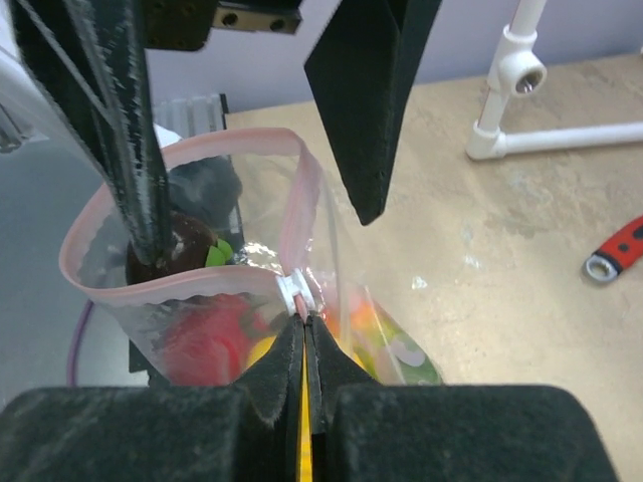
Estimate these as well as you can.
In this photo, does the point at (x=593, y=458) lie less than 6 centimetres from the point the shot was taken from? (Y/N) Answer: Y.
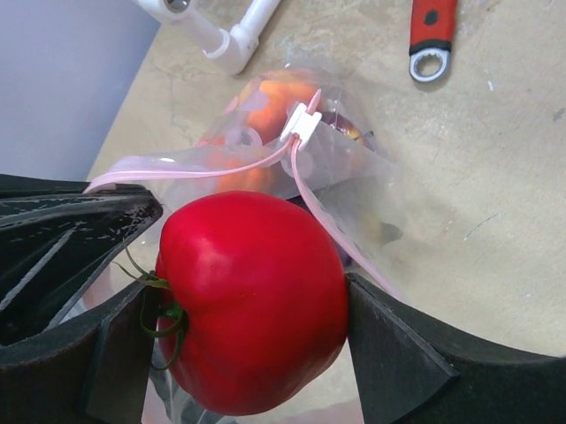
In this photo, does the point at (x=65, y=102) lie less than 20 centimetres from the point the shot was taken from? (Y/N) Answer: N.
